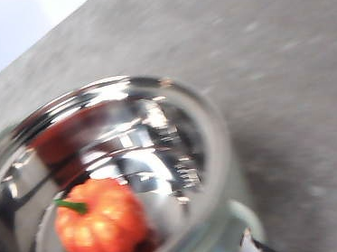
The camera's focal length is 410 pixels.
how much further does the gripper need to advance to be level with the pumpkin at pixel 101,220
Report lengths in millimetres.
184
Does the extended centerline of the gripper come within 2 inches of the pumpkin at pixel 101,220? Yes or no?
no
